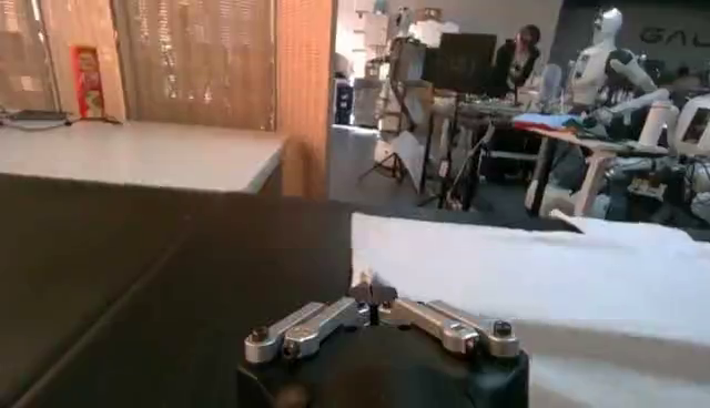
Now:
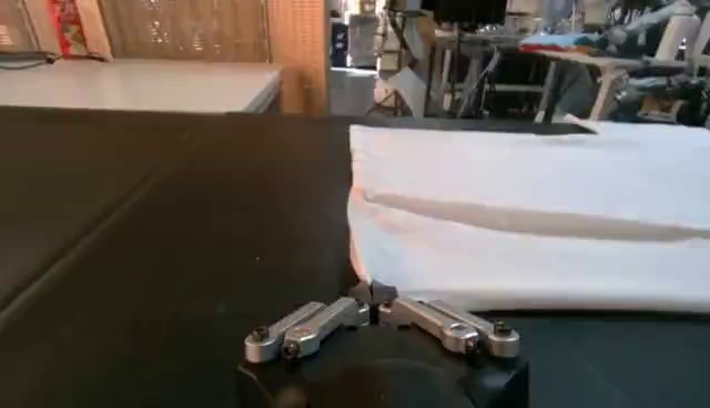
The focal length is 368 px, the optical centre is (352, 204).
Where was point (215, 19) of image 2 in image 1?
[227, 83]
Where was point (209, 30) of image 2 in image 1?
[220, 94]
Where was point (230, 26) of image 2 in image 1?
[239, 93]
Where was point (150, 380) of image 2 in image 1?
out of view
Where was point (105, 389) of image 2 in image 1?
out of view
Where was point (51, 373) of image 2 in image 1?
out of view
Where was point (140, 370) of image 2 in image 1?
out of view
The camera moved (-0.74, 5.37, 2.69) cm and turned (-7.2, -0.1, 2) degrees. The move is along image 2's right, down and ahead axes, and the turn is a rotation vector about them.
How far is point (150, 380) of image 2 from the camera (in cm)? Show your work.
In image 1: out of view, so can't triangulate
Depth ≈ 17.3 cm
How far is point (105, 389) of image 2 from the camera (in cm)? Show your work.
In image 1: out of view, so can't triangulate
Depth ≈ 16.9 cm
